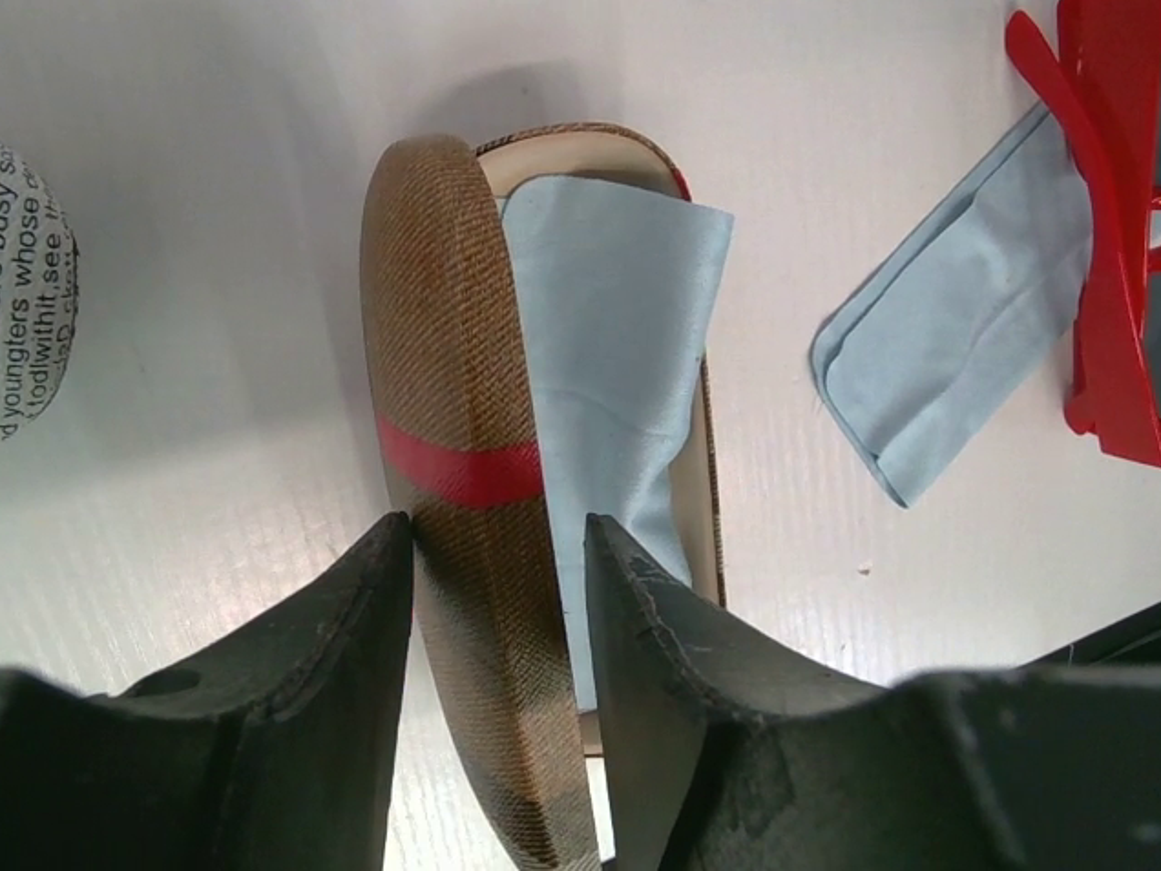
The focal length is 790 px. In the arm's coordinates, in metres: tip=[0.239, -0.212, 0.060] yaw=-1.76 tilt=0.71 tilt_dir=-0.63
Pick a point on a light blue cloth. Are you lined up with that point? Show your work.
Light blue cloth: at (950, 324)
Where the gripper would land if lowered straight down: (497, 531)
Gap right in the image ≈ 0.166 m
Gap up in the image ≈ 0.028 m
Image right, in the arm's axes = (cos(yaw), sin(yaw)) = (cos(-1.76), sin(-1.76)) = (-0.188, -0.982)
Image up, in the arm's axes = (-sin(yaw), cos(yaw)) = (0.982, -0.188)
Move = gap right * image right + gap up * image up = 0.166 * (-0.188, -0.982) + 0.028 * (0.982, -0.188) = (-0.004, -0.168) m
Goal = tip + move = (0.239, -0.212) + (-0.004, -0.168) = (0.235, -0.380) m
Length of the move = sqrt((-0.004)^2 + (-0.168)^2) = 0.168 m
Lined up (within 0.02 m)? 0.168 >= 0.02, so no
